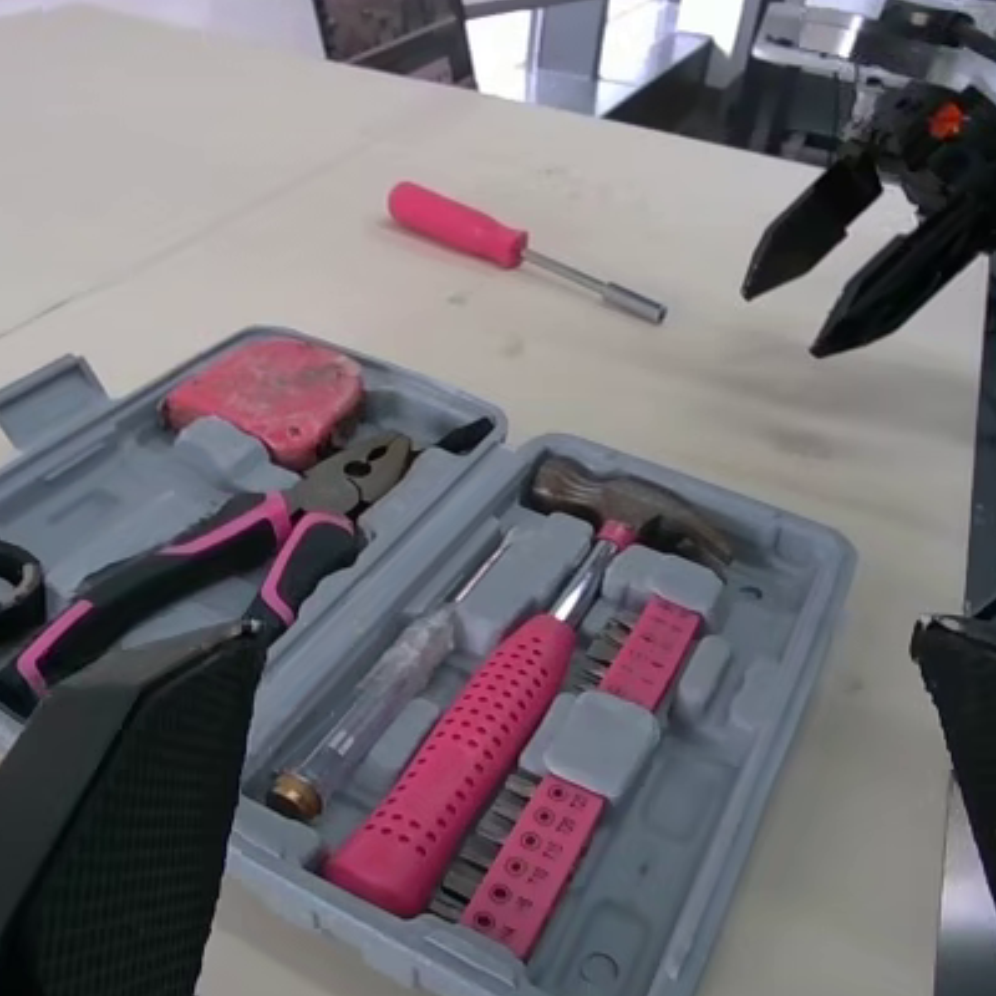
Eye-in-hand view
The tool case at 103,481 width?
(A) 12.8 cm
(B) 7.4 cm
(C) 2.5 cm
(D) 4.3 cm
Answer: (A)
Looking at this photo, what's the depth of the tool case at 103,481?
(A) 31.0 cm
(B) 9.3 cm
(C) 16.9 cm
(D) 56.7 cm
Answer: (A)
